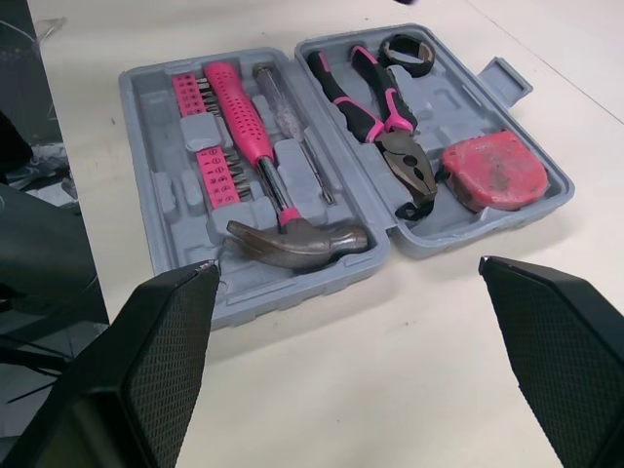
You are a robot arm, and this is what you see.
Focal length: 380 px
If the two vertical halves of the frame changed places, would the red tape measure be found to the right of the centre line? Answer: no
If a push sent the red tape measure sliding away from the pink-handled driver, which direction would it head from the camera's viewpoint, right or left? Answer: right
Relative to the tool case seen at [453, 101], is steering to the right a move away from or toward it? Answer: toward
